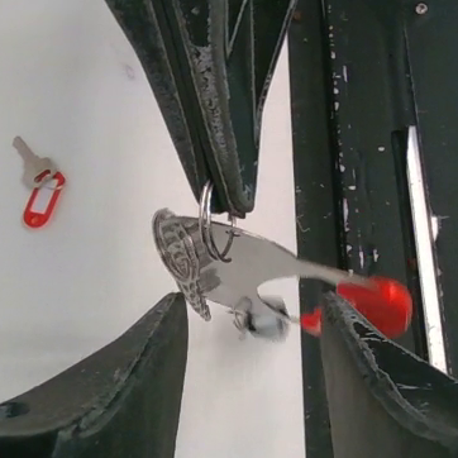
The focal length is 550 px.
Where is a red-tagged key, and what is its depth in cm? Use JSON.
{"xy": [44, 194], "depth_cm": 42.1}
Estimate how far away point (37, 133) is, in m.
0.442
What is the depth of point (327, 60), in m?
0.444
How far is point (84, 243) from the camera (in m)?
0.408
